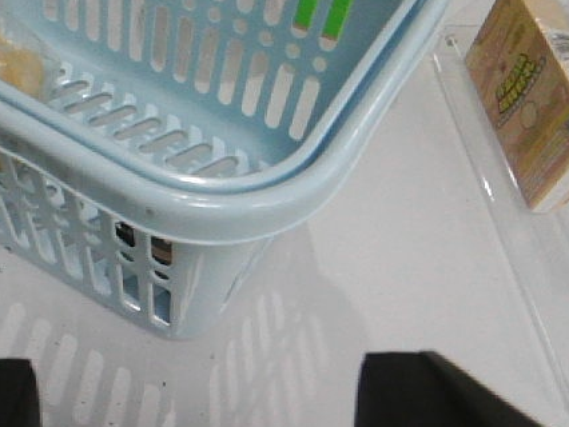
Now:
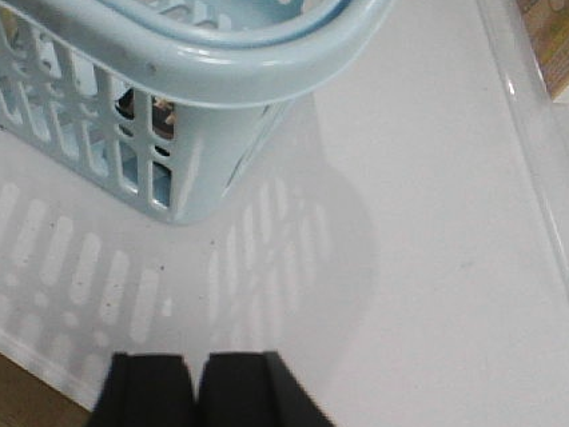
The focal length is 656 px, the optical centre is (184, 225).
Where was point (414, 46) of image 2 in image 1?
[397, 161]
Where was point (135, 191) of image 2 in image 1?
[137, 308]
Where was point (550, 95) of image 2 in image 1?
[529, 205]
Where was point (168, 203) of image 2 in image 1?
[169, 320]
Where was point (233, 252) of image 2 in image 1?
[233, 366]
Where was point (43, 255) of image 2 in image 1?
[47, 374]
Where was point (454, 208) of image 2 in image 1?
[446, 317]
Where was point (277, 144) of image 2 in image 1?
[272, 258]
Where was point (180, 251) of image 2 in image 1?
[182, 366]
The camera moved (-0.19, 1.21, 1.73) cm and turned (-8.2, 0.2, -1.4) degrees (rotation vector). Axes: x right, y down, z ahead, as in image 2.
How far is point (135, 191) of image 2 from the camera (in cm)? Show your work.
In image 1: (137, 308)
Lens distortion: small
With the camera's turn undone = (137, 308) rotated by (8.2, -0.2, 1.4) degrees = (134, 213)
Shift in y = 213 - 191 = 22 px
Pixels from centre = 213 - 225 = -12 px
Depth = (focal length * move down - pixels from centre * move ahead) / shift = (656 * 1.21 - (-12) * 1.73) / 22 = (793.76 - (-20.76)) / 22 = 814.52 / 22 = 37.0 cm
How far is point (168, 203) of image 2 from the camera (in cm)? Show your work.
In image 1: (169, 320)
Lens distortion: small
With the camera's turn undone = (169, 320) rotated by (8.2, -0.2, 1.4) degrees = (166, 225)
Shift in y = 225 - 203 = 22 px
Pixels from centre = 225 - 225 = 0 px
Depth = (focal length * move down - pixels from centre * move ahead) / shift = (656 * 1.21 - 0 * 1.73) / 22 = (793.76 - 0) / 22 = 793.76 / 22 = 36.1 cm
